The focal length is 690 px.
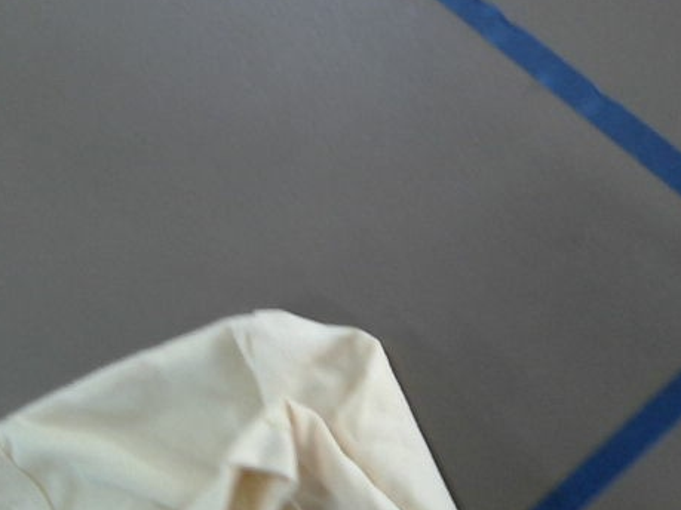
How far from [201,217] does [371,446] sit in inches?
3.91

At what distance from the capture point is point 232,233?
0.795ft

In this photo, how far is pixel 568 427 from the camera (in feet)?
0.697

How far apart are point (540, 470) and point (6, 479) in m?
0.191

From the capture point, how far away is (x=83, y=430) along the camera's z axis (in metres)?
0.243

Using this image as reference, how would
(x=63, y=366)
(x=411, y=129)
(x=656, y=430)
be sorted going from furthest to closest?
1. (x=63, y=366)
2. (x=411, y=129)
3. (x=656, y=430)

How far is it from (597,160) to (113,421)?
18.5cm

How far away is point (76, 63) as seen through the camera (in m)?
0.262

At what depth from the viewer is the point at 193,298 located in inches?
9.58

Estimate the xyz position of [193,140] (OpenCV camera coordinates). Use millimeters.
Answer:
(-54, -42, 248)

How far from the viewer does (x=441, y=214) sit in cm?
22.6

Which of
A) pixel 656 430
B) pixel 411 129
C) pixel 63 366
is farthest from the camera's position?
pixel 63 366

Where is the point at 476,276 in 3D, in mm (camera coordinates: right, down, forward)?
(44, 7, 222)

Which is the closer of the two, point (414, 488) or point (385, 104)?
point (414, 488)

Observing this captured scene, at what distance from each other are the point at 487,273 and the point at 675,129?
0.071m

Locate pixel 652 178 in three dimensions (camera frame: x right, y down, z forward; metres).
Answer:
(0.095, -0.023, 0.211)

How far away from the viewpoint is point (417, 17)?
232 mm

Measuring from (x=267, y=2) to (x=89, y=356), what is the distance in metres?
0.145

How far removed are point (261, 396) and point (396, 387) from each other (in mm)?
44

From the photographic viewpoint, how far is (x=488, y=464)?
21.7 centimetres

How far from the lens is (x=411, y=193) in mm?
229

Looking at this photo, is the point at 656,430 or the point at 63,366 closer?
the point at 656,430

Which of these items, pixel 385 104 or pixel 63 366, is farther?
pixel 63 366
